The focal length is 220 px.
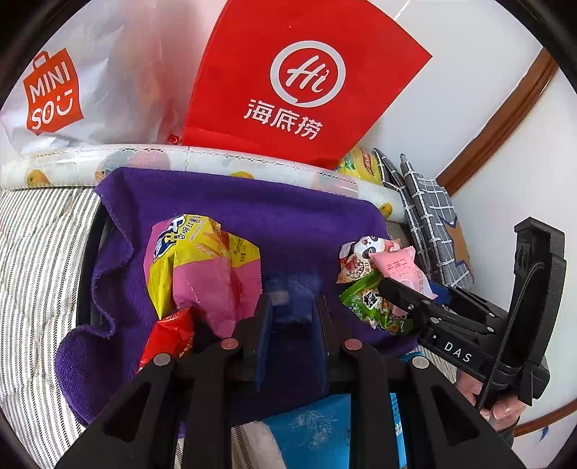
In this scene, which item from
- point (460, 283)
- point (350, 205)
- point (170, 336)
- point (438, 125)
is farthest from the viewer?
point (438, 125)

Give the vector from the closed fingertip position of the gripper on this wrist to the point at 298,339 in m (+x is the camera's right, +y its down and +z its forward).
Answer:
(0.005, 0.043, 0.043)

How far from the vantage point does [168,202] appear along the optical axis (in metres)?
0.189

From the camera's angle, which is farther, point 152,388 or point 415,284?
point 415,284

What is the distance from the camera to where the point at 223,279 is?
0.122m

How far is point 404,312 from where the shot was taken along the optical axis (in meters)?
0.183

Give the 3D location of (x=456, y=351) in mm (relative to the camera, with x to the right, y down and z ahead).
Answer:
(103, 67, 100)

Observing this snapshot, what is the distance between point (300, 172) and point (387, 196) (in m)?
0.179

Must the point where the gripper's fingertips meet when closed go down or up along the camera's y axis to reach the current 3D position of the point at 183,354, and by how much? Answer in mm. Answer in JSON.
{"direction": "down", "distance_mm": 20}

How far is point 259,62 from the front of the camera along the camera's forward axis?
0.547 feet

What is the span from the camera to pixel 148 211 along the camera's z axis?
0.575ft

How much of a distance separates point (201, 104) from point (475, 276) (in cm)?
73.9

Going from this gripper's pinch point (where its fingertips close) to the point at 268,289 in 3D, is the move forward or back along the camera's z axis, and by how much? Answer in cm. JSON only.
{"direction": "forward", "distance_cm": 5.5}

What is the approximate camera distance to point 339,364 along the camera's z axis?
0.071m

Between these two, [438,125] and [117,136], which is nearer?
[117,136]

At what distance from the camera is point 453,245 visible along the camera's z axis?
42.1 cm

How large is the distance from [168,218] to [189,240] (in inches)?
3.51

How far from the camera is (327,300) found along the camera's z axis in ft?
0.716

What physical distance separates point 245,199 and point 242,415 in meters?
0.198

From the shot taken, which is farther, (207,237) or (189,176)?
(189,176)

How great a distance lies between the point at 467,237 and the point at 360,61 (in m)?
0.592

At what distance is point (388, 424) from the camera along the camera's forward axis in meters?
0.039

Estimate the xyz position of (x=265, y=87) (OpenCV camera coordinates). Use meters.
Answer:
(-0.029, -0.171, 0.194)

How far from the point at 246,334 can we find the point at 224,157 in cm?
18.4

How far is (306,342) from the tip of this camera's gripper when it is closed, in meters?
0.066

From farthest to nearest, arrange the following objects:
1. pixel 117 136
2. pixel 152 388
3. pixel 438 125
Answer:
pixel 438 125 → pixel 117 136 → pixel 152 388

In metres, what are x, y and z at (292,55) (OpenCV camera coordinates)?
(0.000, -0.195, 0.166)
